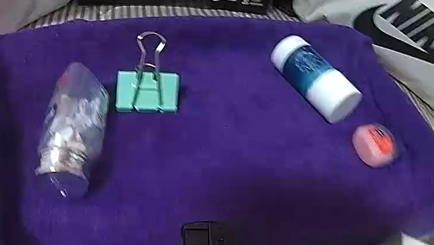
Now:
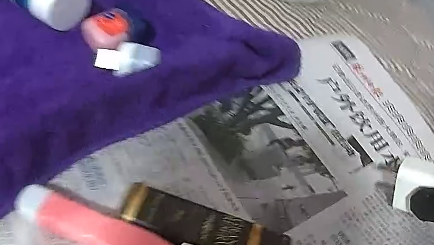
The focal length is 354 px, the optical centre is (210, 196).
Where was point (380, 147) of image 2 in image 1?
out of view
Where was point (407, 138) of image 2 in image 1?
out of view
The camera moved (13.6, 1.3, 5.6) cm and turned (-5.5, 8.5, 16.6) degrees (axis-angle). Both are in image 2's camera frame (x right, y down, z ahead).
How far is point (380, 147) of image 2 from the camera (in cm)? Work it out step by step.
Same point in image 1: out of view, so can't triangulate
Depth ≈ 21.4 cm
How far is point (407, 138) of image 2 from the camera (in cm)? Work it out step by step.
Same point in image 1: out of view, so can't triangulate
Depth ≈ 22.4 cm
